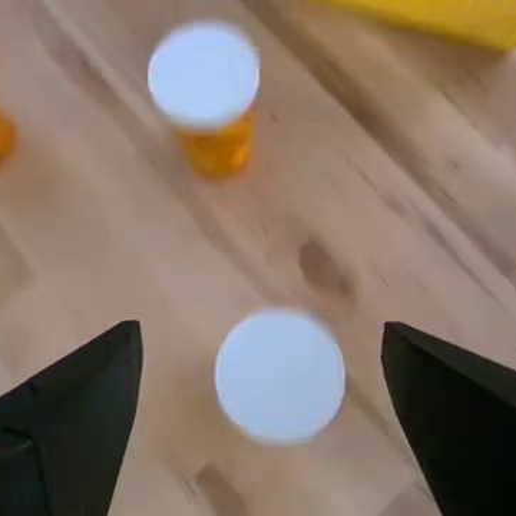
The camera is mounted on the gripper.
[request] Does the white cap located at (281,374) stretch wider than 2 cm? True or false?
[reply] true
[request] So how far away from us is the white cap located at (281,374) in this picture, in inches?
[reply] 6.3 in
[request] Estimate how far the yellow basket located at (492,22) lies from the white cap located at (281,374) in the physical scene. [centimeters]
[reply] 19.8 cm
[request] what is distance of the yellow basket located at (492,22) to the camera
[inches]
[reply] 8.7 in
